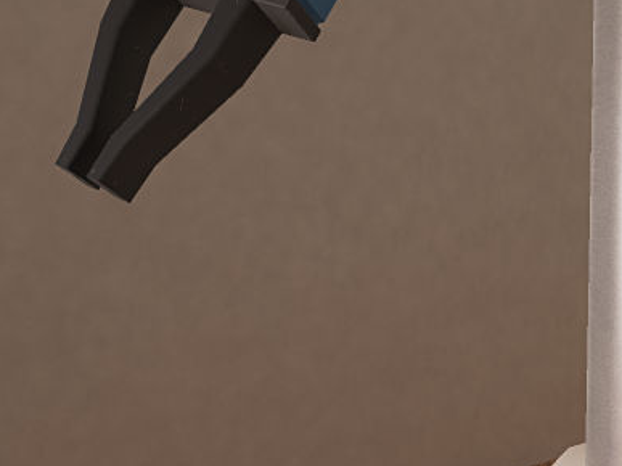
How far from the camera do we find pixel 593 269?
650 mm

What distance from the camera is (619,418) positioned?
0.632 meters

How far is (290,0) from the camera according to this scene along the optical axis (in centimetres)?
38.7

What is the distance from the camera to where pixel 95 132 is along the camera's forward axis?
0.413m
